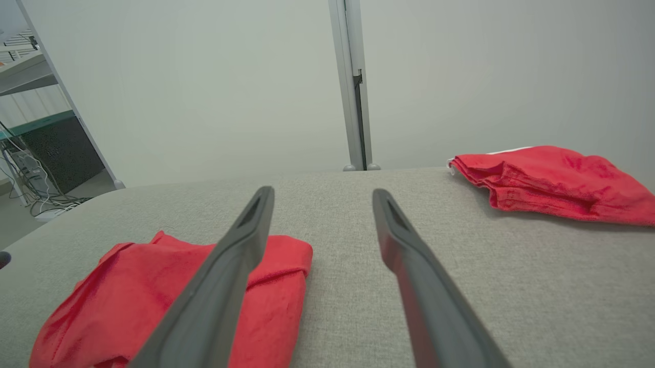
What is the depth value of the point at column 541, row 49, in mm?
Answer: 521 mm.
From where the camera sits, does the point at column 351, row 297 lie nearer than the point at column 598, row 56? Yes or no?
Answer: Yes.
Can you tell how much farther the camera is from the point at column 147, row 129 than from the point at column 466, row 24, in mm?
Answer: 333 mm.
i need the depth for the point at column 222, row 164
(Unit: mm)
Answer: 865 mm.
